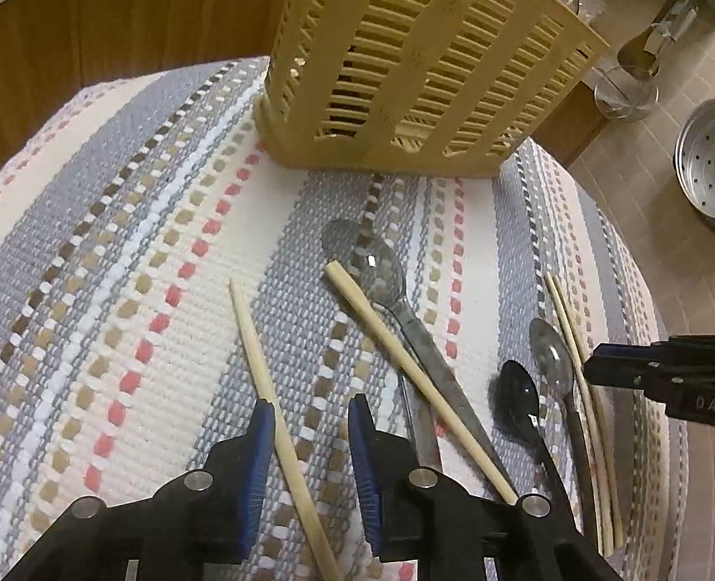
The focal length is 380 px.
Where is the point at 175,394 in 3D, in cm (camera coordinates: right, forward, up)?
(-6.6, 12.2, -3.8)

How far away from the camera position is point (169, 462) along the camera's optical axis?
109 millimetres

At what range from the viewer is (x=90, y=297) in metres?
0.124

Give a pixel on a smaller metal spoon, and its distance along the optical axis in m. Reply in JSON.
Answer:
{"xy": [553, 358], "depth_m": 0.207}

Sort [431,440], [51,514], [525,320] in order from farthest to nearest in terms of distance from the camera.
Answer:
[525,320] → [431,440] → [51,514]

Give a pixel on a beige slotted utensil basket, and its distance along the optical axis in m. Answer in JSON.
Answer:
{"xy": [410, 48], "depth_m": 0.146}

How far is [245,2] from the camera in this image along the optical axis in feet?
2.055

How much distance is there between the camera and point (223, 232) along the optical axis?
0.162 metres

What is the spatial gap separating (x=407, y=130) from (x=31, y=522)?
10.09 inches

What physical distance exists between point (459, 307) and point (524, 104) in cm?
13.9

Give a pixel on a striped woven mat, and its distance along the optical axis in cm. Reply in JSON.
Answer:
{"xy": [100, 254], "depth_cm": 13.4}

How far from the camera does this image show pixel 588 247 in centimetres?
30.1

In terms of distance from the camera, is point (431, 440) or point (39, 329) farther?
point (431, 440)

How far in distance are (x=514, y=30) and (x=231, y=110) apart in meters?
0.170

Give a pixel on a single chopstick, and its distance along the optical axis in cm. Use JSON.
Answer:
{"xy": [265, 376], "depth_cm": 13.6}

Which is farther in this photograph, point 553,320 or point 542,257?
point 542,257

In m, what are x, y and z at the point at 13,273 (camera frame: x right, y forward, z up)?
(-0.148, 0.112, 0.011)

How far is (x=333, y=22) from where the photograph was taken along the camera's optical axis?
0.418ft

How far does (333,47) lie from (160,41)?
634 millimetres

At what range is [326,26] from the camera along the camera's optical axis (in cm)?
12.9

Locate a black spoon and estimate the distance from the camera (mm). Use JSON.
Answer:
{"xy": [520, 394], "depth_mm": 169}

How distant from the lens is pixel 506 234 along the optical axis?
0.806 ft
